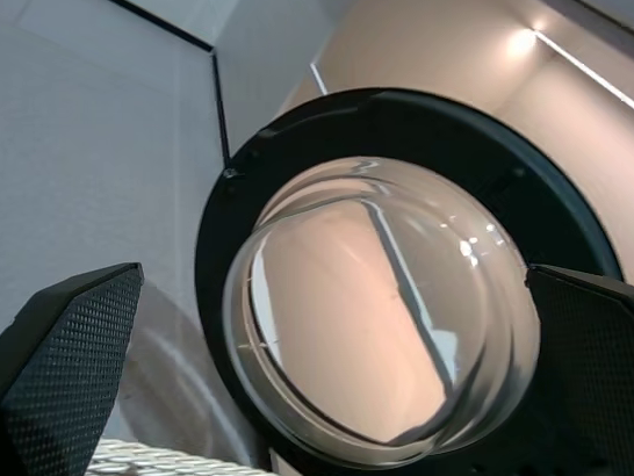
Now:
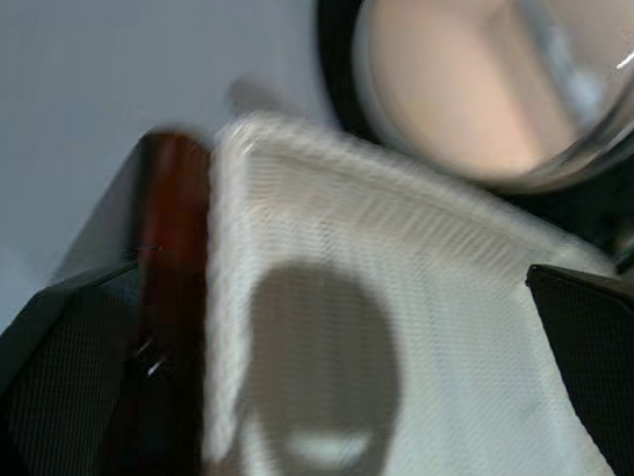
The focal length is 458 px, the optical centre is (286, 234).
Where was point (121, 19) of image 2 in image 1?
[6, 216]
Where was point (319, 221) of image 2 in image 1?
out of view
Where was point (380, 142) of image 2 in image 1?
[247, 390]
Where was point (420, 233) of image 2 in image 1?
out of view
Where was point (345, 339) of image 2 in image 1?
out of view
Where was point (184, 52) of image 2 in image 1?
[69, 253]
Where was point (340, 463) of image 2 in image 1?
out of view
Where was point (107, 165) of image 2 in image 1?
out of view
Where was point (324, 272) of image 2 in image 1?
out of view
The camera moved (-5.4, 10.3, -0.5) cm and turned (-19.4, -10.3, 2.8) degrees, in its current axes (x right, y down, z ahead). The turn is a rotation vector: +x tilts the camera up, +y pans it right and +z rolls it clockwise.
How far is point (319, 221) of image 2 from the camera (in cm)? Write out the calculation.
In image 1: out of view, so can't triangulate
Depth: about 34.9 cm
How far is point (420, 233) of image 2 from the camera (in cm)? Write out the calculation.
In image 1: out of view, so can't triangulate
Depth: about 37.9 cm
